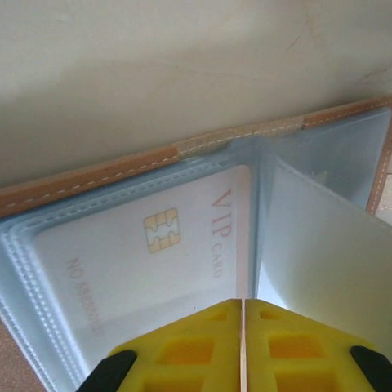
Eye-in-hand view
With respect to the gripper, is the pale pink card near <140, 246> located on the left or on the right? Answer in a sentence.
Horizontally, the pale pink card near <140, 246> is offset from the gripper to the left.
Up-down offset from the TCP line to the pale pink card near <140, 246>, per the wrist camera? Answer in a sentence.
In the eye-in-hand camera, the up/down gap between the gripper's aim and the pale pink card near <140, 246> is 2.3 centimetres up.
